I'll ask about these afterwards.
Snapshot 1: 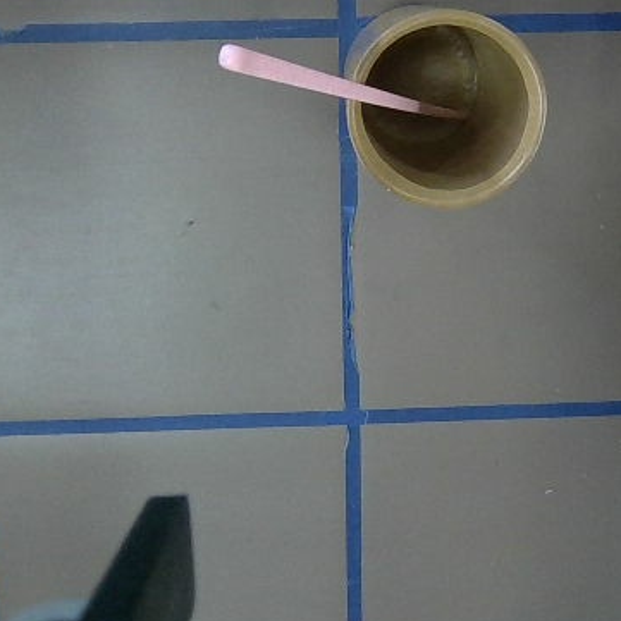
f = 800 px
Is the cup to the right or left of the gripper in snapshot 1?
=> right
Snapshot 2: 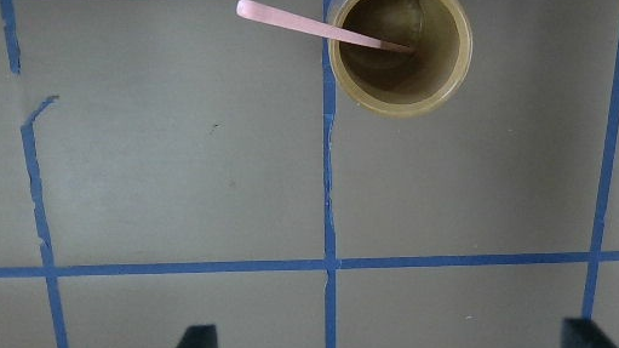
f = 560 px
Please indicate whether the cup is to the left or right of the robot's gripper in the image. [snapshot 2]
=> right
